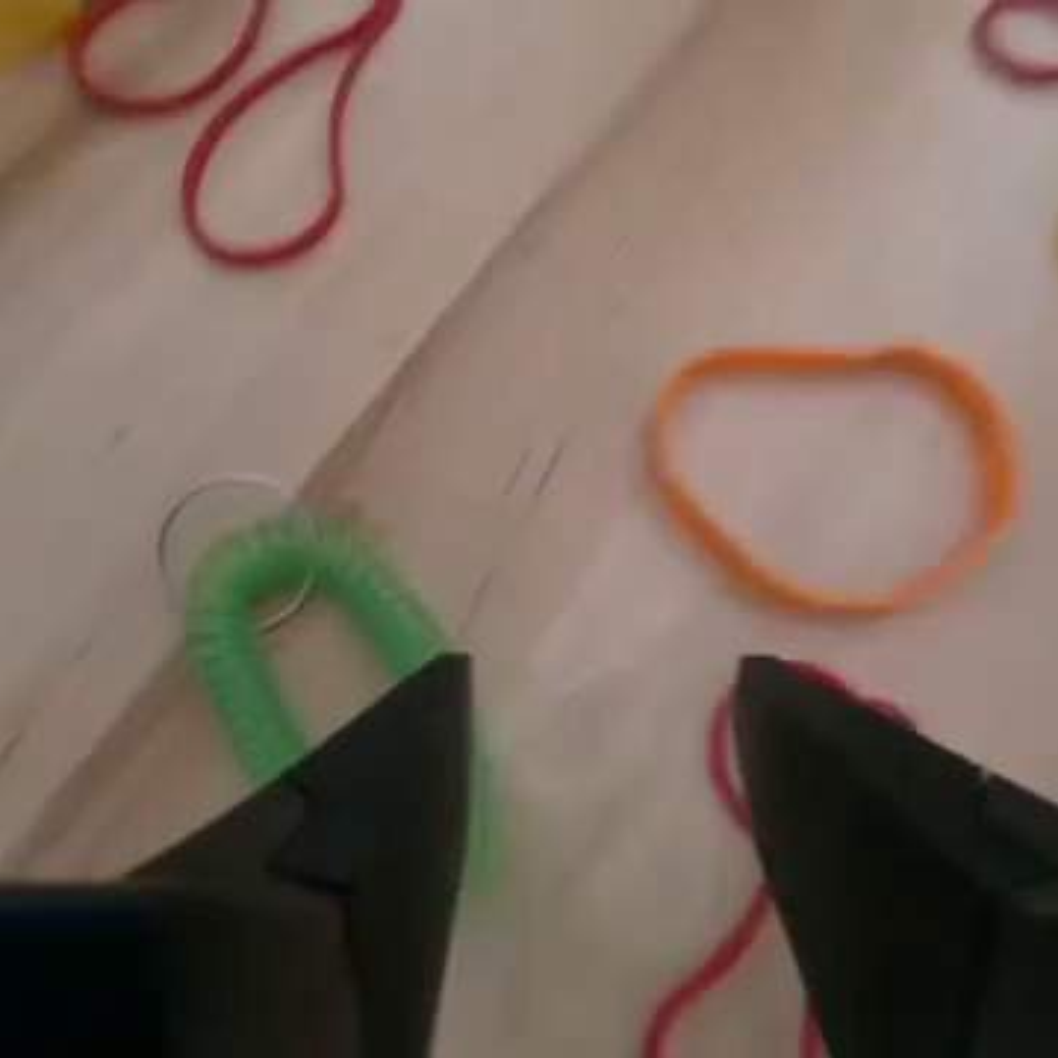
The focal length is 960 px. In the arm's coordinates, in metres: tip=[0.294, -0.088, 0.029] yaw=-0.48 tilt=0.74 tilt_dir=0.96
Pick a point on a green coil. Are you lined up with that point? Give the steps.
Green coil: at (296, 546)
Spot straight below the gripper: (558, 761)
Error right in the image ≈ -0.042 m
Error up in the image ≈ 0.031 m
Image right, in the arm's axes = (cos(yaw), sin(yaw)) = (cos(-0.48), sin(-0.48)) = (0.887, -0.462)
Image up, in the arm's axes = (-sin(yaw), cos(yaw)) = (0.462, 0.887)
Move = error right * image right + error up * image up = -0.042 * (0.887, -0.462) + 0.031 * (0.462, 0.887) = (-0.023, 0.047) m
New position = tip + move = (0.294, -0.088) + (-0.023, 0.047) = (0.271, -0.041) m
Distance to move = sqrt((-0.023)^2 + 0.047^2) = 0.052 m
Lined up (within 0.02 m)? 0.052 >= 0.02, so no
